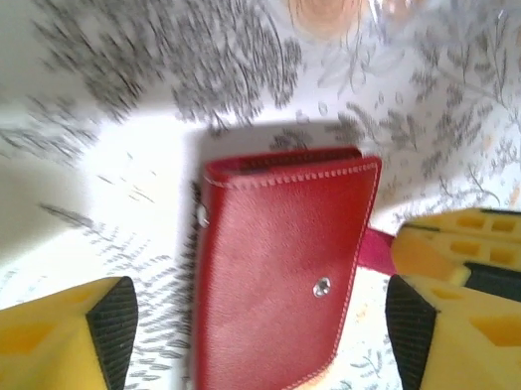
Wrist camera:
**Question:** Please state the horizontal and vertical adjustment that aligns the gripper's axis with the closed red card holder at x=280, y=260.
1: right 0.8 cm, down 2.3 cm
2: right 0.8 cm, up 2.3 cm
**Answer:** 1: right 0.8 cm, down 2.3 cm

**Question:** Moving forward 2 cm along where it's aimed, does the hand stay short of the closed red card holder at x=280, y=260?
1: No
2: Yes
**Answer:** 2: Yes

